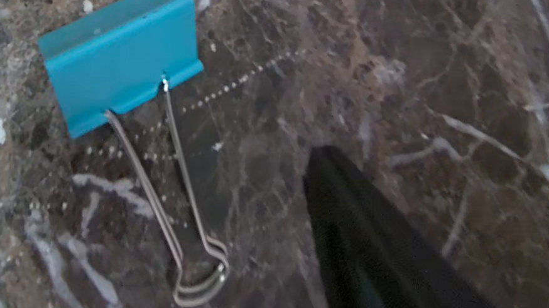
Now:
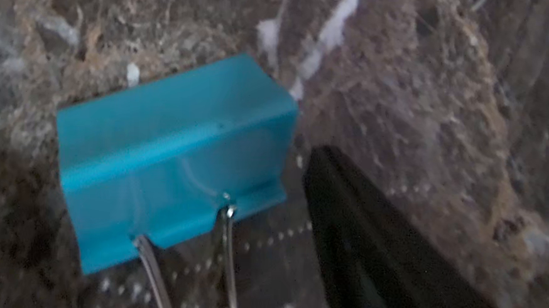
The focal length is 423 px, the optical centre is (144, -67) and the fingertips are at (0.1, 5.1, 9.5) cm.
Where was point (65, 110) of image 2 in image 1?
[43, 37]
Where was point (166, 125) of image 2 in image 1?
[113, 23]
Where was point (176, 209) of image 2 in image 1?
[129, 88]
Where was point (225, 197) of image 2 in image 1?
[162, 75]
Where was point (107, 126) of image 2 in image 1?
[73, 33]
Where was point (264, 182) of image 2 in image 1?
[188, 61]
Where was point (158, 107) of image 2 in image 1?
[107, 15]
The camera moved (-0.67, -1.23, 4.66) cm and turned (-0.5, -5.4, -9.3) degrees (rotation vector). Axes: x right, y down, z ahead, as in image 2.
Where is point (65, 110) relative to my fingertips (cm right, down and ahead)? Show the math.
Same point in image 1: (43, 37)
Lens distortion: small
Corrected for the turn = (43, 37) rotated by (0.5, 5.4, 9.3) degrees = (70, 17)
Shift in y = 17 - 110 = -93 px
Pixels from centre = 17 - (-67) = 84 px
Depth = (focal length * move down - pixels from centre * move ahead) / shift = (423 * (-1.23) - 84 * 4.66) / (-93) = (-520.29 - 391.44) / (-93) = -911.73 / (-93) = 9.8 cm
Right of the camera ~ -1.8 cm
Down from the camera ~ 3.8 cm
From the fingertips = (right, down, depth) - fingertips = (-1.8, 3.8, 9.8) - (0.1, 5.1, 9.5) = (-1.9, -1.3, 0.3) cm
Is that point where the fingertips would close? maybe
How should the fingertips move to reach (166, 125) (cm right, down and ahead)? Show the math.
Same point in image 1: (113, 23)
Lens distortion: small
Corrected for the turn = (113, 23) rotated by (0.5, 5.4, 9.3) degrees = (139, 16)
Shift in y = 16 - 125 = -109 px
Pixels from centre = 16 - (-67) = 83 px
Depth = (focal length * move down - pixels from centre * move ahead) / shift = (423 * (-1.23) - 83 * 4.66) / (-109) = (-520.29 - 386.78) / (-109) = -907.07 / (-109) = 8.3 cm
Right of the camera ~ 0.4 cm
Down from the camera ~ 3.5 cm
From the fingertips = (right, down, depth) - fingertips = (0.4, 3.5, 8.3) - (0.1, 5.1, 9.5) = (0.3, -1.6, -1.2) cm
Is that point where the fingertips would close? no
